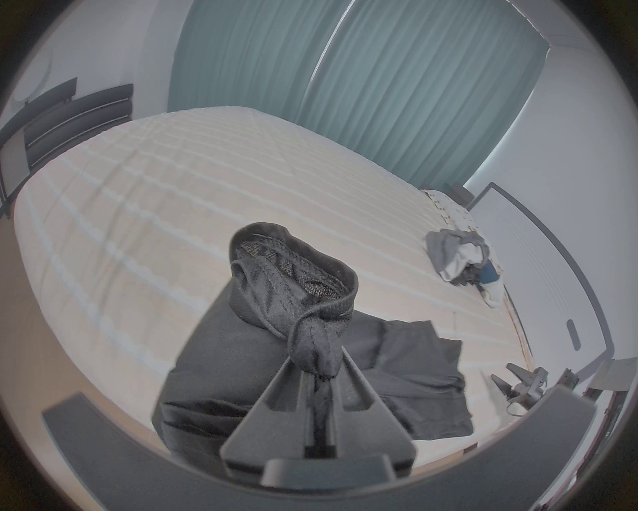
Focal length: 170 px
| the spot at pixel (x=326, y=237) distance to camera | 330 millimeters. |
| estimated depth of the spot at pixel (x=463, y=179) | 1300 millimeters. |
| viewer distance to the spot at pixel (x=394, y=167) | 1416 millimeters. |
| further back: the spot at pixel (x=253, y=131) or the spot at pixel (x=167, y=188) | The spot at pixel (x=253, y=131). |
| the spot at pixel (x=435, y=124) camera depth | 1057 millimeters. |
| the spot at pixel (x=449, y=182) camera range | 1373 millimeters. |
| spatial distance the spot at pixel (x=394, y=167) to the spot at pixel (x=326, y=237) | 1502 millimeters. |
